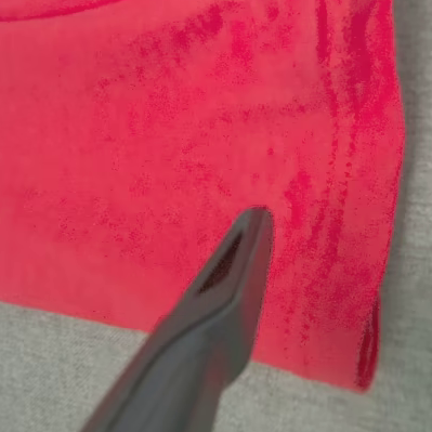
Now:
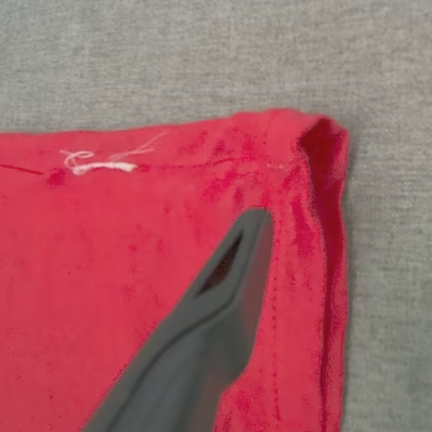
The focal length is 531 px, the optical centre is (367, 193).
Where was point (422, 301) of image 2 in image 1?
out of view
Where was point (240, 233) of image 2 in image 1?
on the gripper
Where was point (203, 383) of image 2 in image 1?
on the gripper
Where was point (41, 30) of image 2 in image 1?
out of view
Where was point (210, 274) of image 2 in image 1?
on the gripper
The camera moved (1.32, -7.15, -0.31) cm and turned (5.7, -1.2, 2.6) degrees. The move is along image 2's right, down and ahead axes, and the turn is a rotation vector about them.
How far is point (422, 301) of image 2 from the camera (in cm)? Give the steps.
Same point in image 1: out of view, so can't triangulate
Estimated depth ≈ 13.1 cm
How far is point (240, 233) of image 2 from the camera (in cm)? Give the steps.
Same point in image 1: it moves with the camera, so can't triangulate
Estimated depth ≈ 9.7 cm
